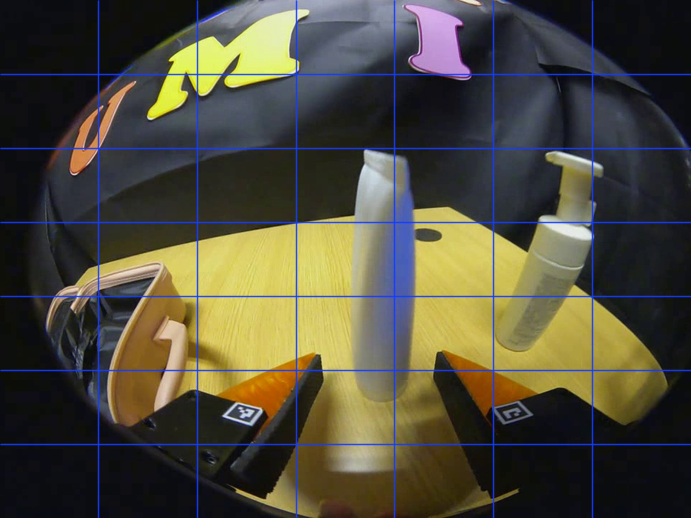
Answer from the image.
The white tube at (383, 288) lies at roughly 9.3 cm from the camera.
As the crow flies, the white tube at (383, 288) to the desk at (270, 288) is 20.8 cm.
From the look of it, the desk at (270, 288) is 26.8 cm from the camera.
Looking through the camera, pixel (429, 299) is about 22.1 cm away.
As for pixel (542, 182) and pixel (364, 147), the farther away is pixel (542, 182).
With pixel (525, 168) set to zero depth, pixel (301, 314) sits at -19.0 cm.
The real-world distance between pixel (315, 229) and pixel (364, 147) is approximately 19.1 cm.
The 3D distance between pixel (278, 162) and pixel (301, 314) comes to 29.2 cm.
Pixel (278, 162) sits 35.2 cm from the camera.
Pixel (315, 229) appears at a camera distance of 40.6 cm.
